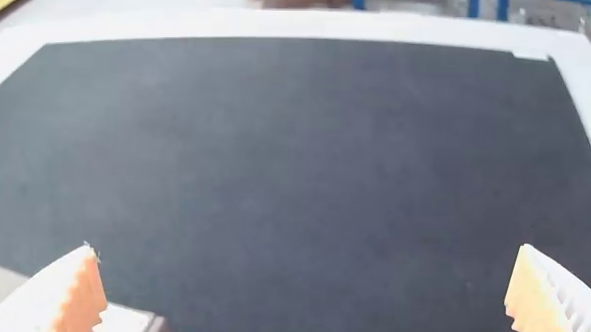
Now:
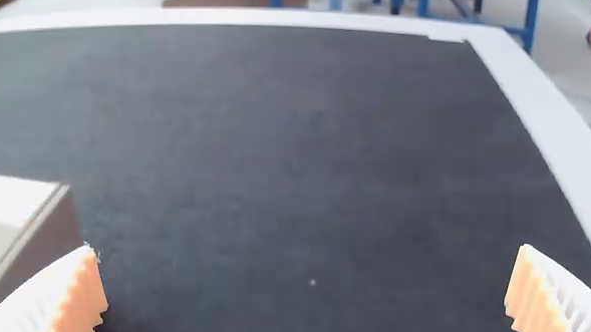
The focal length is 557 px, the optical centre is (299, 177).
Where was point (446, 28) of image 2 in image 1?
[529, 37]
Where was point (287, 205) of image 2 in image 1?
[368, 290]
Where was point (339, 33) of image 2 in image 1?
[423, 50]
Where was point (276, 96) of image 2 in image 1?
[360, 143]
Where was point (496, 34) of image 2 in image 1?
[579, 43]
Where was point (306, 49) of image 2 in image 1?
[390, 74]
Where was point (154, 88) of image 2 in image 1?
[234, 130]
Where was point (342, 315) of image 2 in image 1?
out of view
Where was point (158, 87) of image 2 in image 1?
[238, 128]
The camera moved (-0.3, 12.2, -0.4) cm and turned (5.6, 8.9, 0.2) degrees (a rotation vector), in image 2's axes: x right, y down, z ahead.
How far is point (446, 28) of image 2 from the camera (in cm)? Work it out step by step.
Match in image 1: (529, 37)
Lens distortion: too large to triangulate
Depth ≈ 100.3 cm
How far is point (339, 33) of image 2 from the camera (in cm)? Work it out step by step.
Match in image 1: (423, 50)
Lens distortion: too large to triangulate
Depth ≈ 91.4 cm
